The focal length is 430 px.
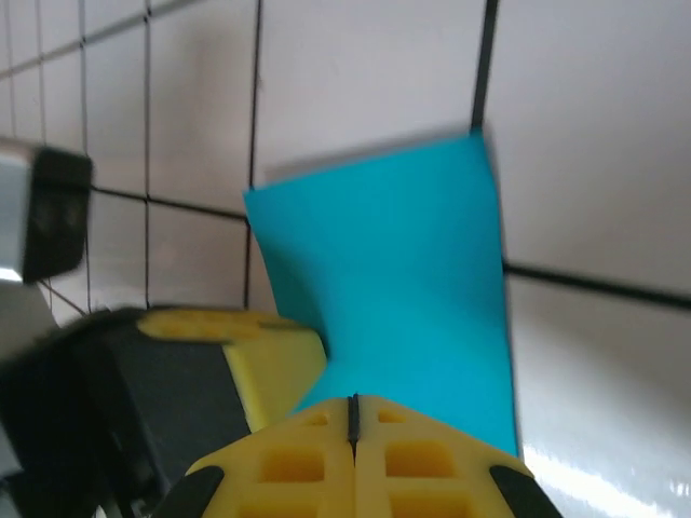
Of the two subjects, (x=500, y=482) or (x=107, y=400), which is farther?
(x=107, y=400)

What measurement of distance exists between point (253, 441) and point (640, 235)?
9.2 cm

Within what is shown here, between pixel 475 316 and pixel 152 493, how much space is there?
121 millimetres

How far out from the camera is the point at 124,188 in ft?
0.88

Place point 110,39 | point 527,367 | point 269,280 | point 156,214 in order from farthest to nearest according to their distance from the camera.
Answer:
point 110,39
point 156,214
point 269,280
point 527,367

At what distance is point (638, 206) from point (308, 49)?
0.392 ft

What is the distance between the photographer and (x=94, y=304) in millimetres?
324

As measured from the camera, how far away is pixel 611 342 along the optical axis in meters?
0.10

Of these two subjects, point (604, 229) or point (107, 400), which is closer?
point (604, 229)

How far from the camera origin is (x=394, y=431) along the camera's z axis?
0.243ft

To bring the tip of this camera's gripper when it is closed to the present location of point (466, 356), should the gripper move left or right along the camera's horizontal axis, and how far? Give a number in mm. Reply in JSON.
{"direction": "right", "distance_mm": 34}

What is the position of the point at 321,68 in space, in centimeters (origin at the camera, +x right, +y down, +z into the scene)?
(-0.9, -7.0, 15.2)

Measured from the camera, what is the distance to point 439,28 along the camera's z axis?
12.1 centimetres

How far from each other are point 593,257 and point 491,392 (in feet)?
0.15

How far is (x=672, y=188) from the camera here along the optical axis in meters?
0.09

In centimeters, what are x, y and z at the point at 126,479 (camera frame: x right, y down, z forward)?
(-7.1, 7.1, 13.8)

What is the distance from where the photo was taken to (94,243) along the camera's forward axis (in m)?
0.31

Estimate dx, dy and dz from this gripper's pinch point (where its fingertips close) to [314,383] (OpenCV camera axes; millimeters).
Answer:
(-13, 10, 64)

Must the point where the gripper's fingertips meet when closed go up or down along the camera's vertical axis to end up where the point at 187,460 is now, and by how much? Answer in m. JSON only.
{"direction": "down", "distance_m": 0.030}

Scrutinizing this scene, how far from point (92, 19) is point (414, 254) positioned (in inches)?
11.37

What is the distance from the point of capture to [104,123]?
28.3 cm

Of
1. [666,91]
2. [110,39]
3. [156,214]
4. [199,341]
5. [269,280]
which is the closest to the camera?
[666,91]

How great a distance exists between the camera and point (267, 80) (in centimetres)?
17.1

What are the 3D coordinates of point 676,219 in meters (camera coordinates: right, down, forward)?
(0.070, -0.009, 0.090)

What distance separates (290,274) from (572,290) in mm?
102

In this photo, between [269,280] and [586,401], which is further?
[269,280]

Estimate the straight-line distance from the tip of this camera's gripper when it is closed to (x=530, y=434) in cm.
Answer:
5.3
